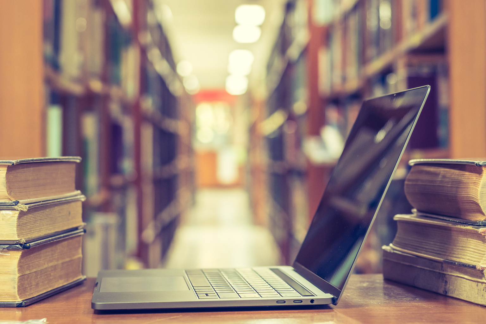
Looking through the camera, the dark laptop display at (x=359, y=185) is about fifty-eight centimetres away.
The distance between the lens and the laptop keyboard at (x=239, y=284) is fifty-eight centimetres.
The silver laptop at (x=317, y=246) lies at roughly sixty-one centimetres from the camera.
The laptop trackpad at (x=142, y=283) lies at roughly fifty-eight centimetres from the camera.
